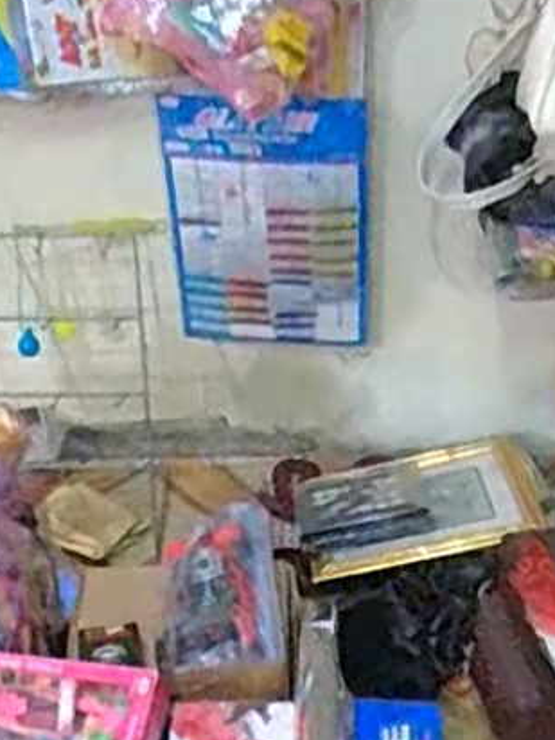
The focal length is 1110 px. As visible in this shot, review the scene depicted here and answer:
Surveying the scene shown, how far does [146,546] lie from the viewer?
1540 mm

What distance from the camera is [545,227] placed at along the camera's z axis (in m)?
1.169

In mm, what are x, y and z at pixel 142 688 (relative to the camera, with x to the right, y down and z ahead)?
(-129, 304, 1033)

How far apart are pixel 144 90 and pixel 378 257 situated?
0.355 meters

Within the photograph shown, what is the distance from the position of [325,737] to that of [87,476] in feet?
2.368

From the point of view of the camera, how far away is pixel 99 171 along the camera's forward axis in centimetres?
139.3

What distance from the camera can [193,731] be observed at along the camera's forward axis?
3.522 ft

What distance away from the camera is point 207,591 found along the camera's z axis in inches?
47.44

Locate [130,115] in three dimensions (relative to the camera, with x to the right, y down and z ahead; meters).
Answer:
(-0.171, -0.293, 1.331)

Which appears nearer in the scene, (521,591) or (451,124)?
(521,591)

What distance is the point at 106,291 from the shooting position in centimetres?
148.2

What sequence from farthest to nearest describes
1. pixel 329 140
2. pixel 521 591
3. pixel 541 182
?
pixel 329 140
pixel 541 182
pixel 521 591

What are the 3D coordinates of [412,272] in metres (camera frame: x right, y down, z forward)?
(0.174, -0.124, 1.450)

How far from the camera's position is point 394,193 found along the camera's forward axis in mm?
1367

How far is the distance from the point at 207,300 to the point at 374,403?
285mm

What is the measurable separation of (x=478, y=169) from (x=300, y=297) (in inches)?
12.96

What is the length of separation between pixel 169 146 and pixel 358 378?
0.418m

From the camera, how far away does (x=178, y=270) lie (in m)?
1.473

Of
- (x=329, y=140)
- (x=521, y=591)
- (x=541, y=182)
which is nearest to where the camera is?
(x=521, y=591)

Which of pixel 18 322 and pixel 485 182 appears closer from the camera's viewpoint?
pixel 485 182

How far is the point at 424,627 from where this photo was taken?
126.5 centimetres

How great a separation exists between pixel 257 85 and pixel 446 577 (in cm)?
60.1

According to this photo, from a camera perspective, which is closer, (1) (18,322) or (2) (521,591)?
(2) (521,591)
